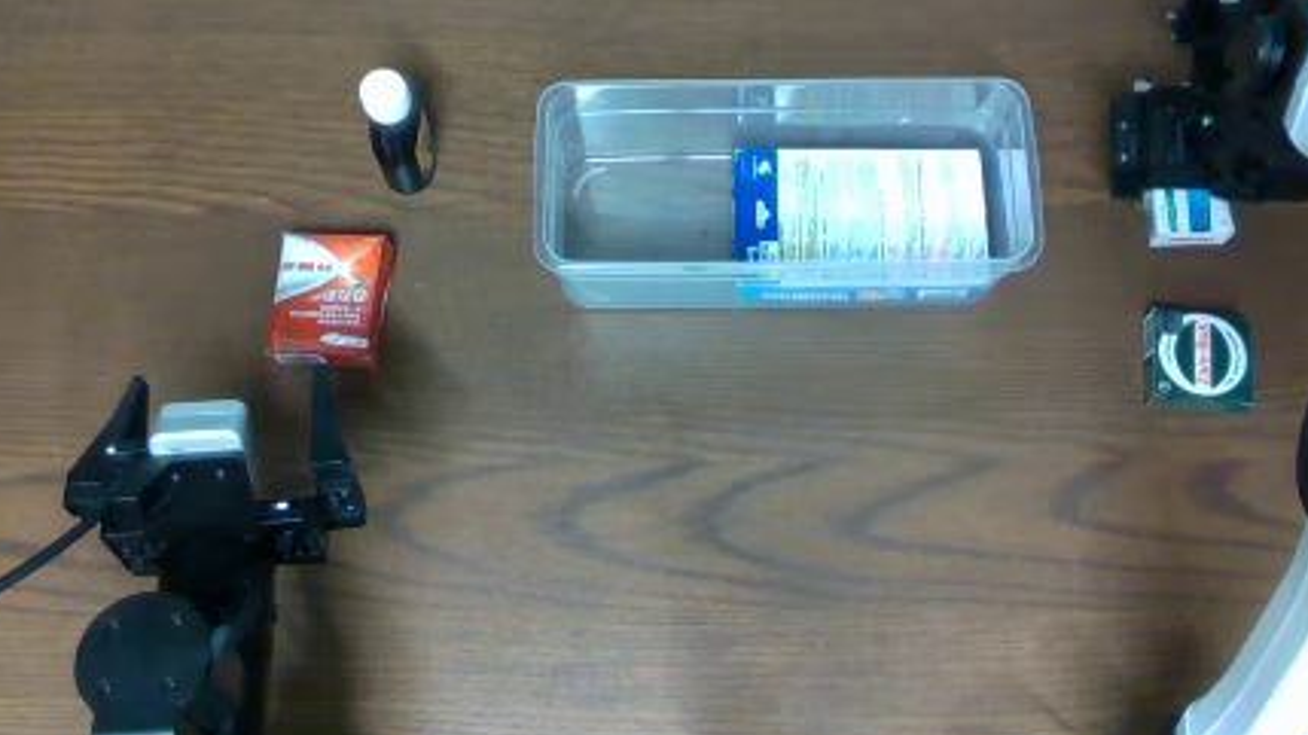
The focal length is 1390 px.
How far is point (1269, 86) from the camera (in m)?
0.71
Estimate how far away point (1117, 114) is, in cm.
89.0
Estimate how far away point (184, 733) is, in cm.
58.5
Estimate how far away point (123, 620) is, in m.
0.59
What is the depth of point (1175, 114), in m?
0.87
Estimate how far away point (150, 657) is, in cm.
58.7
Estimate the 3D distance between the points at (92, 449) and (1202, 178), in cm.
66.2
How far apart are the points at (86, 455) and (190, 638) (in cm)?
15.6
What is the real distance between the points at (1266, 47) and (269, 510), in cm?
55.0
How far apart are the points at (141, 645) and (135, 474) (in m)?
0.18
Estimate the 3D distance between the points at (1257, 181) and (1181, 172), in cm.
4.6
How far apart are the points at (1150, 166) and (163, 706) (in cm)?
64.1
